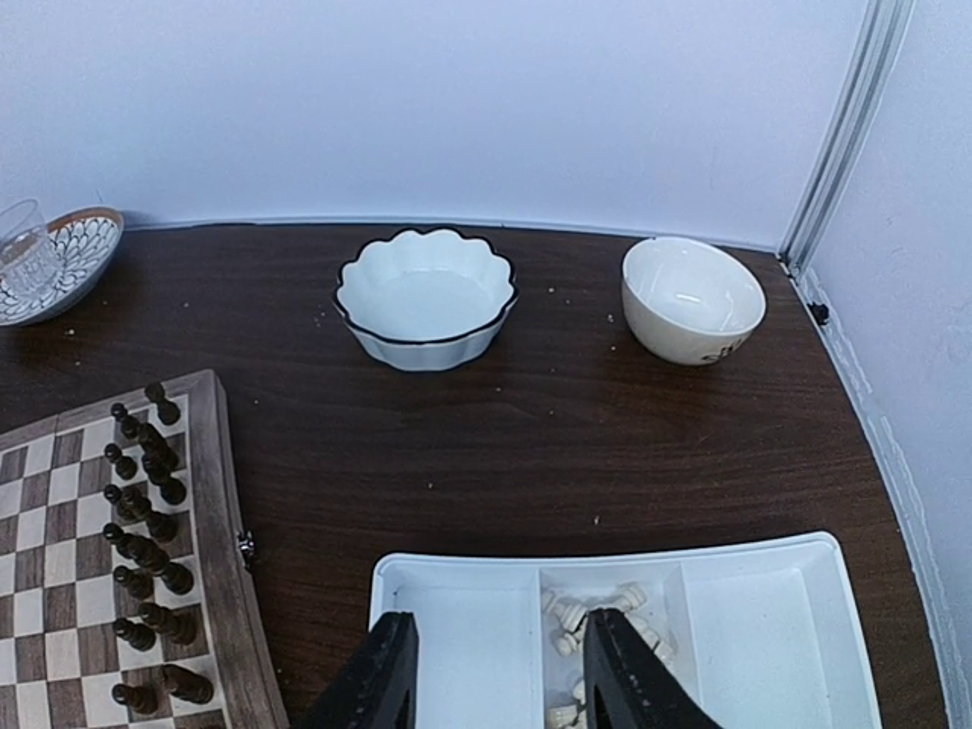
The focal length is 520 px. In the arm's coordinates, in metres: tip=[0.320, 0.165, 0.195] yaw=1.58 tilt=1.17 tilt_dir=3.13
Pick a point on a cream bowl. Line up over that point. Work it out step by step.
Cream bowl: pixel (690, 296)
Spot straight below the gripper: (493, 709)
Offset right in the image ≈ 0.172 m
Offset up in the image ≈ 0.302 m
Image right, in the arm's axes = (cos(yaw), sin(yaw)) = (cos(1.58), sin(1.58)) = (-0.009, 1.000)
Image up, in the arm's axes = (-sin(yaw), cos(yaw)) = (-1.000, -0.009)
Move = offset right · image right + offset up · image up = 0.172 · (-0.009, 1.000) + 0.302 · (-1.000, -0.009) = (-0.304, 0.169) m
New position = tip + move = (0.320, 0.165) + (-0.304, 0.169) = (0.016, 0.334) m
Length of the move = √((-0.304)² + 0.169²) = 0.348 m
Lined up before moving (within 0.02 m)? 0.348 ≥ 0.02, so no
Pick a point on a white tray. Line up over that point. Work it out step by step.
White tray: pixel (760, 621)
Spot straight below the gripper: (493, 709)
Offset right in the image ≈ 0.162 m
Offset up in the image ≈ 0.037 m
Image right, in the arm's axes = (cos(yaw), sin(yaw)) = (cos(1.58), sin(1.58)) = (-0.009, 1.000)
Image up, in the arm's axes = (-sin(yaw), cos(yaw)) = (-1.000, -0.009)
Move = offset right · image right + offset up · image up = 0.162 · (-0.009, 1.000) + 0.037 · (-1.000, -0.009) = (-0.038, 0.162) m
New position = tip + move = (0.320, 0.165) + (-0.038, 0.162) = (0.282, 0.327) m
Length of the move = √((-0.038)² + 0.162²) = 0.166 m
Lined up before moving (within 0.02 m)? 0.166 ≥ 0.02, so no
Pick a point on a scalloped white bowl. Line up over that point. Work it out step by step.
Scalloped white bowl: pixel (426, 296)
Spot straight below the gripper: (493, 709)
Offset right in the image ≈ -0.053 m
Offset up in the image ≈ 0.311 m
Image right, in the arm's axes = (cos(yaw), sin(yaw)) = (cos(1.58), sin(1.58)) = (-0.009, 1.000)
Image up, in the arm's axes = (-sin(yaw), cos(yaw)) = (-1.000, -0.009)
Move = offset right · image right + offset up · image up = -0.053 · (-0.009, 1.000) + 0.311 · (-1.000, -0.009) = (-0.311, -0.056) m
New position = tip + move = (0.320, 0.165) + (-0.311, -0.056) = (0.009, 0.109) m
Length of the move = √((-0.311)² + (-0.056)²) = 0.316 m
Lined up before moving (within 0.02 m)? 0.316 ≥ 0.02, so no
